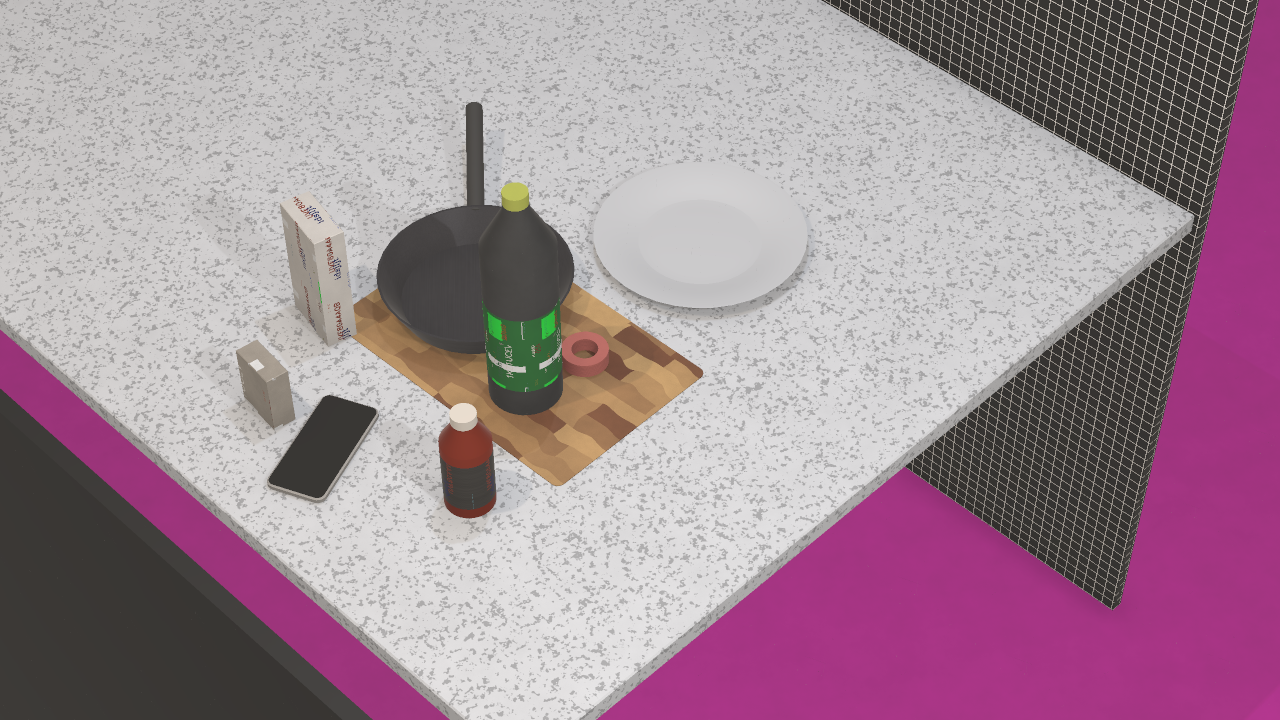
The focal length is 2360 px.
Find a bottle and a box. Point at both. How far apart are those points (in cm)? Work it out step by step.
Bottle: at (467, 464), depth ≈ 258.3 cm
Box: at (265, 384), depth ≈ 268.8 cm
Gap in the image plane ≈ 25.3 cm
Depth gap = 268.8 - 258.3 = 10.5 cm
Distance = √(gap in the image plane² + depth gap²) = √(25.3² + 10.5²) = 27.4 cm
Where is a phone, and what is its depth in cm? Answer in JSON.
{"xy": [323, 449], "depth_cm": 271.0}
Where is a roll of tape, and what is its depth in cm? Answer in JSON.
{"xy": [585, 364], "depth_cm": 278.6}
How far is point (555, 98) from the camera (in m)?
3.158
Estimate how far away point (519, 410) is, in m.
2.750
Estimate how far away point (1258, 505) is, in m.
3.707
